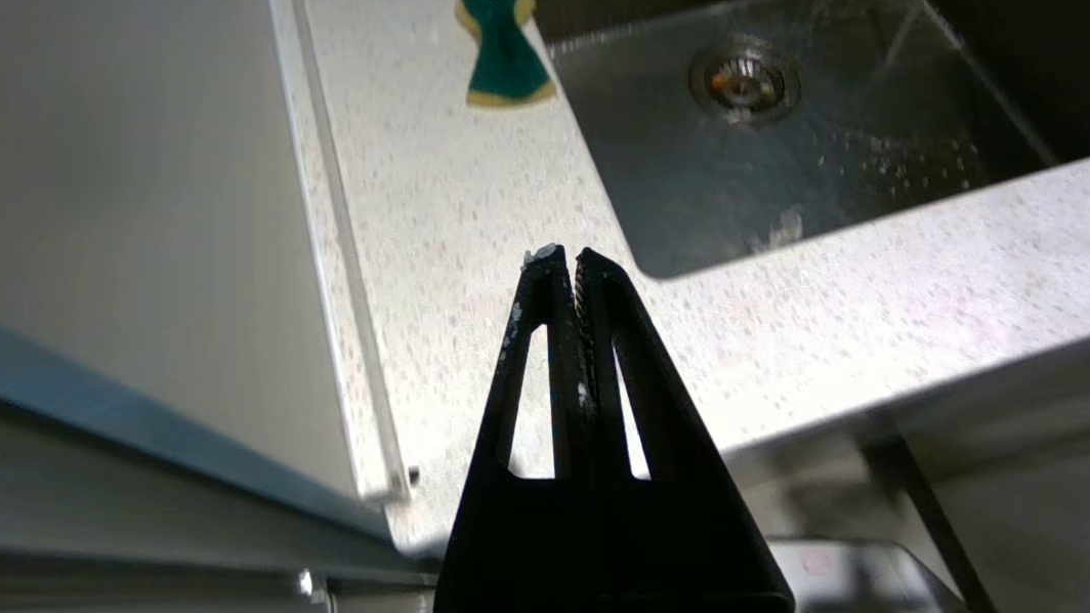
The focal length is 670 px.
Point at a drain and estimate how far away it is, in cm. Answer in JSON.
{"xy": [744, 81], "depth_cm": 71.5}
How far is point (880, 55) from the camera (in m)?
0.714
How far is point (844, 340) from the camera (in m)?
0.355
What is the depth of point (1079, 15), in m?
0.582
